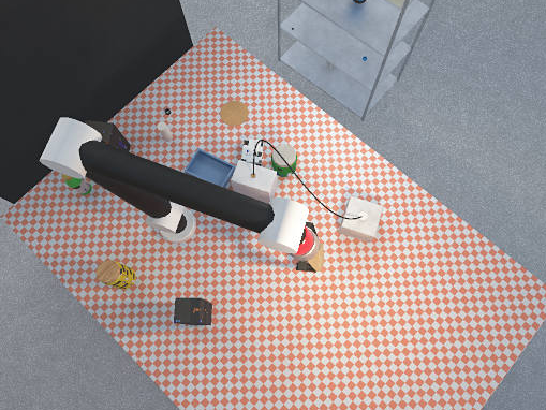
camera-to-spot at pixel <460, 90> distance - 2.22m
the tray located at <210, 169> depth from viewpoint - 1.43m
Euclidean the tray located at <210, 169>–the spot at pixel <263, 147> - 0.19m
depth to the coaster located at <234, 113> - 1.49m
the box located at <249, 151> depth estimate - 1.41m
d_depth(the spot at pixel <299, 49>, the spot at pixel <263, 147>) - 0.86m
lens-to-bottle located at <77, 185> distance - 1.34m
